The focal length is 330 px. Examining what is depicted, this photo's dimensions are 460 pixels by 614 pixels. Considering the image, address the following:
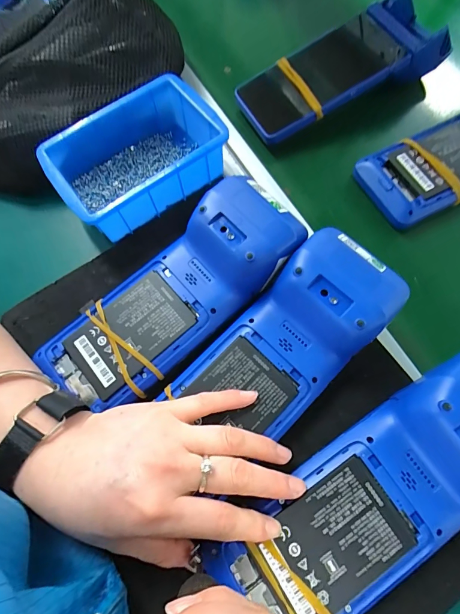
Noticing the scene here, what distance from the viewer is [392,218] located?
1.014ft

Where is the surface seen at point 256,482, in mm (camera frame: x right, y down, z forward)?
(16, 105, 204)

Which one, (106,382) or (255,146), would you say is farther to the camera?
(255,146)

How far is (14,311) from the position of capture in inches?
11.33

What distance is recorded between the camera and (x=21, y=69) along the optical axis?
29.6cm

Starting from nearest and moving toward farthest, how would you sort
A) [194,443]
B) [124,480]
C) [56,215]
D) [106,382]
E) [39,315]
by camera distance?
[124,480] → [194,443] → [106,382] → [39,315] → [56,215]

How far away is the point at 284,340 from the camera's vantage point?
0.246m

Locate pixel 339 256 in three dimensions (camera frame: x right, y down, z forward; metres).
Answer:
(0.078, -0.036, 0.236)

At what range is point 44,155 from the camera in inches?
11.10

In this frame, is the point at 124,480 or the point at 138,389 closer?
the point at 124,480

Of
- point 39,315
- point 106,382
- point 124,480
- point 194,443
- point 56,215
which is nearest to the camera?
point 124,480

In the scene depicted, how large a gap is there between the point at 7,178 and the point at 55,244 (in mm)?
83

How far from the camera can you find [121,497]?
178 millimetres

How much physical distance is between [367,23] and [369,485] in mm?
444

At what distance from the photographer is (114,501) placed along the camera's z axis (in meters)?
0.178

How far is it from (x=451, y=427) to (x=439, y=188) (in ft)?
0.702

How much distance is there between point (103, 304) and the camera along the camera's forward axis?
26.9 cm

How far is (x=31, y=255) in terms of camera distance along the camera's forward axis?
313 millimetres

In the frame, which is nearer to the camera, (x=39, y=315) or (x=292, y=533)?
(x=292, y=533)

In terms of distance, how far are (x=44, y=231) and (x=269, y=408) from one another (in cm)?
26.4

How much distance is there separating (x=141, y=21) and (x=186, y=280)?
304 millimetres

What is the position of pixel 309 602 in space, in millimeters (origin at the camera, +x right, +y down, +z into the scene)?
(47, 172, 201)

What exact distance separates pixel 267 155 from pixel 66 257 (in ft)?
0.744
